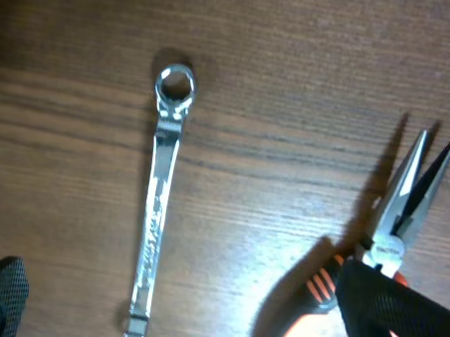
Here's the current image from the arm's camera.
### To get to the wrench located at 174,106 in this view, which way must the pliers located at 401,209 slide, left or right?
left

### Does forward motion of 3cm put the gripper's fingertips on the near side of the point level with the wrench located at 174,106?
Yes

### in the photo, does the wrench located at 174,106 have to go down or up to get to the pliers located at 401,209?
down

